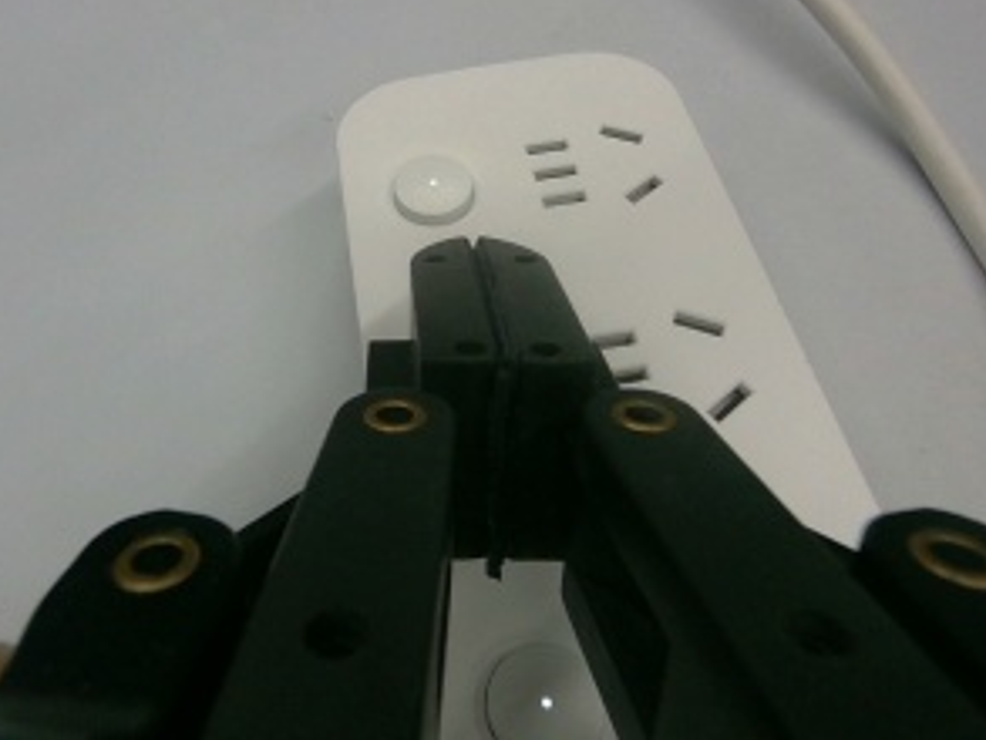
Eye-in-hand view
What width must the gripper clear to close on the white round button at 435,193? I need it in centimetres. Approx. 1.5 cm
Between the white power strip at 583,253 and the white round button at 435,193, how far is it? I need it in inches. Approx. 1.1 in
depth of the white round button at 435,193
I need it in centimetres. Approx. 13.4 cm
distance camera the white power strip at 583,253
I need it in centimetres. Approx. 12.6 cm
